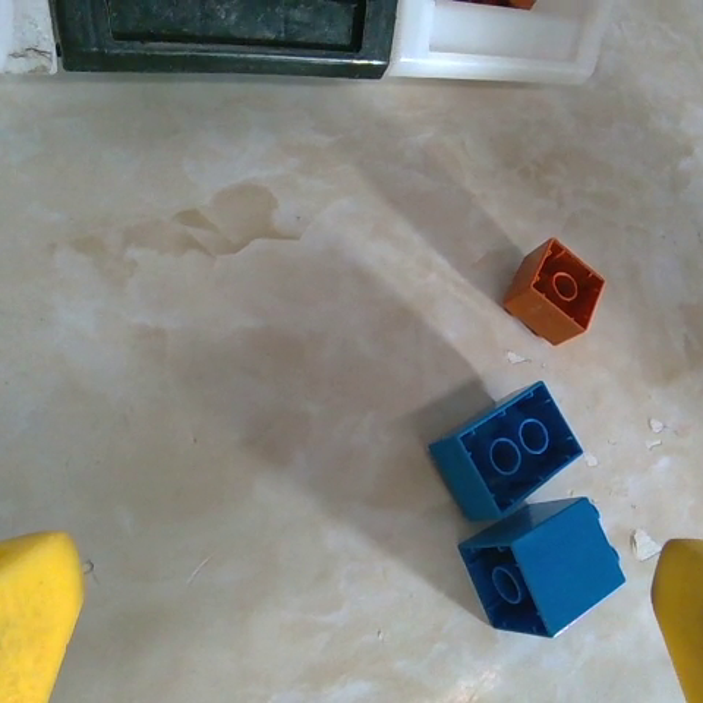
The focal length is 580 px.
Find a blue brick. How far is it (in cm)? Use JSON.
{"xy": [542, 564], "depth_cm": 18.4}
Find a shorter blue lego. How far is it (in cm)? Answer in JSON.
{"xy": [500, 457], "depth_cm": 20.8}
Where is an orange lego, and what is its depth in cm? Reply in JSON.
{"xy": [555, 292], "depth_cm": 24.0}
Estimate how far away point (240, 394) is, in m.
0.20
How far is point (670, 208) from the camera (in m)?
0.33
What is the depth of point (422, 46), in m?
0.23
